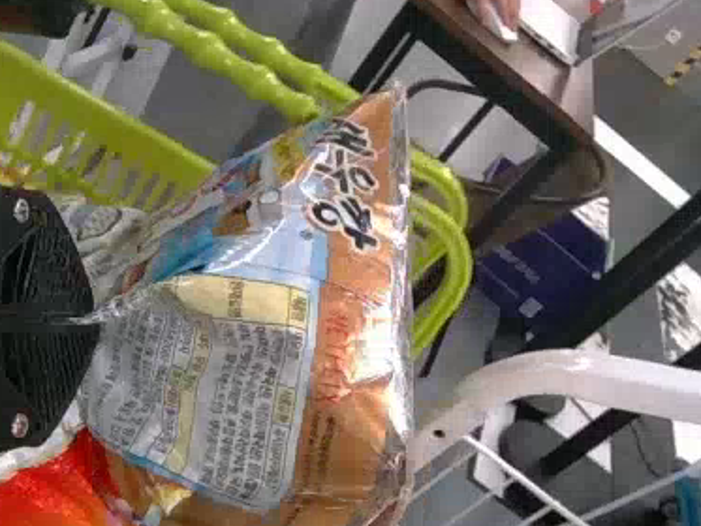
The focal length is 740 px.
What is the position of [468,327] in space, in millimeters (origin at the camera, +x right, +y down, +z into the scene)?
(393, 218, 2466)

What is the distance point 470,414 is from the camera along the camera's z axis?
310 millimetres

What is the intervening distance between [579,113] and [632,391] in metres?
0.964

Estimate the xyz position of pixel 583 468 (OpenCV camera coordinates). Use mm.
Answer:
(712, 631, 2232)

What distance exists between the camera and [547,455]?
2.095 m

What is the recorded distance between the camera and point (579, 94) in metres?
1.248

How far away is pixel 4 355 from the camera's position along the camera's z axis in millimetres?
149

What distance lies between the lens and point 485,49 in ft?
3.559

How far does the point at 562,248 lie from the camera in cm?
266.4

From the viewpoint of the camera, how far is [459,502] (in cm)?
189.2

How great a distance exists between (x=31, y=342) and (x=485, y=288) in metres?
2.526

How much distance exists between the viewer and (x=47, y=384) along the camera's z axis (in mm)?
162

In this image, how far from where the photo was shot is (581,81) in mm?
1304

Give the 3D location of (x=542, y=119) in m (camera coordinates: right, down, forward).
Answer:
(0.286, -0.214, 1.126)

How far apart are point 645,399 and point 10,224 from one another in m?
0.234

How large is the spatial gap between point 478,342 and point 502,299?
255mm
